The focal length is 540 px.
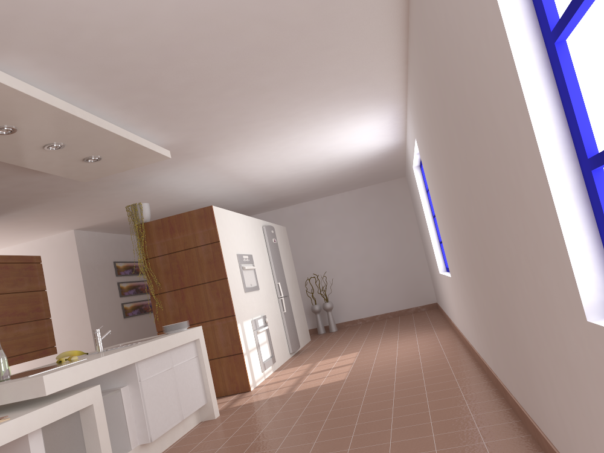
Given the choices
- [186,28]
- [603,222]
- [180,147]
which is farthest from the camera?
[180,147]

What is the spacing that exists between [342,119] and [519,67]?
13.4 ft

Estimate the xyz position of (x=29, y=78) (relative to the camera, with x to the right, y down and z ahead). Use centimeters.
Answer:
(-162, -88, 317)

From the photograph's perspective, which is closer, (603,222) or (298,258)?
(603,222)

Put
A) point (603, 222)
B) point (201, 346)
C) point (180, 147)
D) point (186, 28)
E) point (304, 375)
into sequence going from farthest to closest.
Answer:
point (304, 375)
point (180, 147)
point (201, 346)
point (186, 28)
point (603, 222)

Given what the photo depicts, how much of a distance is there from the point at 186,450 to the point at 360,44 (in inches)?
122

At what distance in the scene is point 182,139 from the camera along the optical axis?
4940mm

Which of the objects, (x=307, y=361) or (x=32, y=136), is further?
(x=307, y=361)

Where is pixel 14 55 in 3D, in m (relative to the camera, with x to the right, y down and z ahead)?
(-1.56, -0.92, 2.89)

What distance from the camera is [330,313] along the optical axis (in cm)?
978

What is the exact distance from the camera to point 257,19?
3089 millimetres

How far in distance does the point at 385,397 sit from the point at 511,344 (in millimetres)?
1603

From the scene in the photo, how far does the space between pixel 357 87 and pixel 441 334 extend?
11.0 ft

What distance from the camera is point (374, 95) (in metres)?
4.92

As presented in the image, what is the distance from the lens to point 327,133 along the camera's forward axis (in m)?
5.84

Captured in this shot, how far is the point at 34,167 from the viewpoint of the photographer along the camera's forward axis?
4331mm

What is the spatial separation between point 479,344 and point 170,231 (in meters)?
3.39

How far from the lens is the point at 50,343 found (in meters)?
6.32

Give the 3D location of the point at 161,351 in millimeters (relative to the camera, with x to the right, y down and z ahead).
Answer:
(-1037, 925, 3951)

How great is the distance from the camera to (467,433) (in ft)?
9.30

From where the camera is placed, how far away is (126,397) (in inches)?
142

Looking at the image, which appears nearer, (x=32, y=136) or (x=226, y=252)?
(x=32, y=136)

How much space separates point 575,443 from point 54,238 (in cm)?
776
